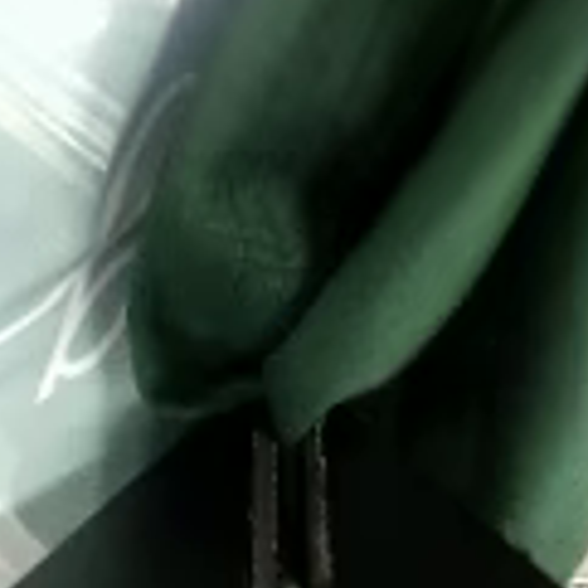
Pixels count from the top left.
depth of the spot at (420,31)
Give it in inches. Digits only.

6.0

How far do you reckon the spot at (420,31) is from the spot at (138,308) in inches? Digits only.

2.1

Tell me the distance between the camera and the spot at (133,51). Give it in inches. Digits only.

5.2

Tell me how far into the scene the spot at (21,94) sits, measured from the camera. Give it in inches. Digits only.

4.9

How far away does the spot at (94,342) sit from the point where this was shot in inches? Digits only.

6.1

